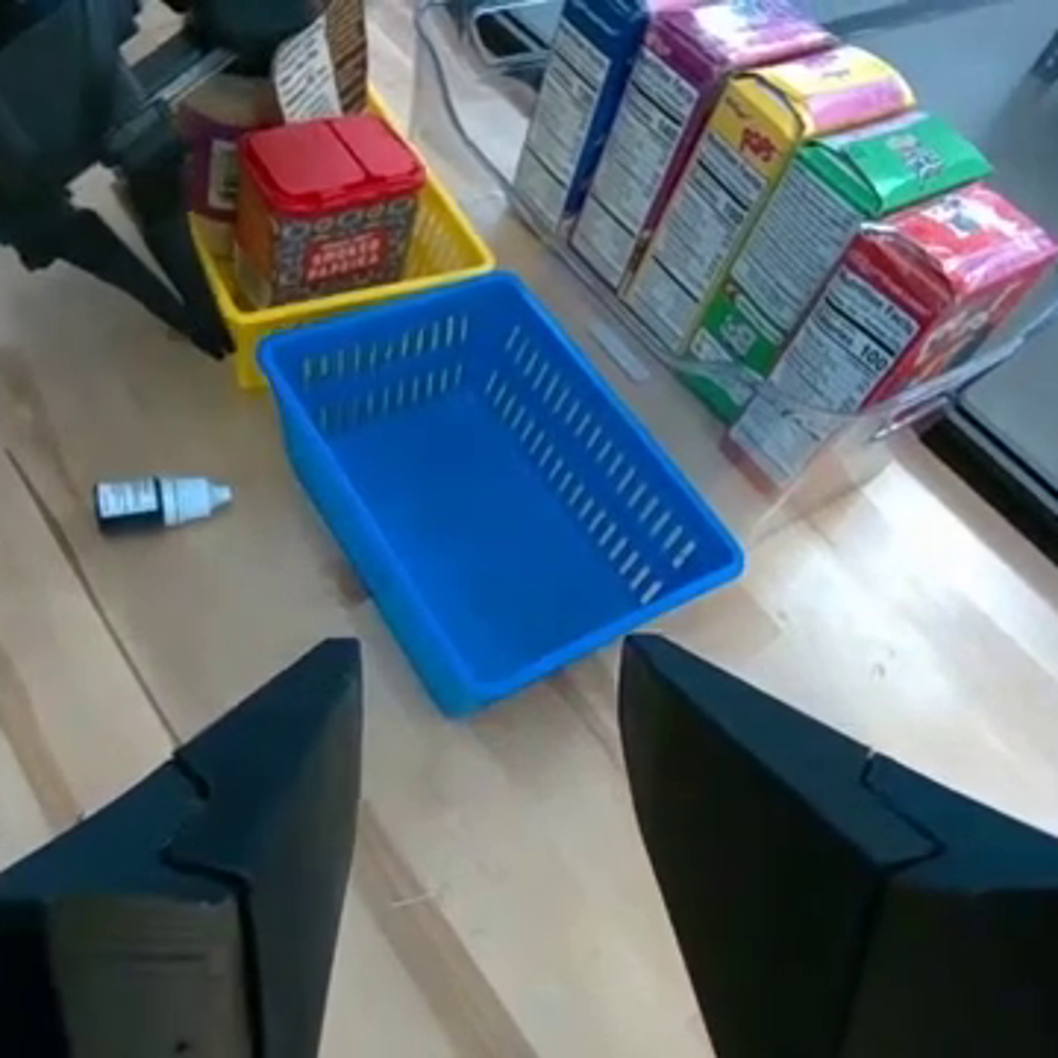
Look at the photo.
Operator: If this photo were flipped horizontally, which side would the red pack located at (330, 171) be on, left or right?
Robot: Right
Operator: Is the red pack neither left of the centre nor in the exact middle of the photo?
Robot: No
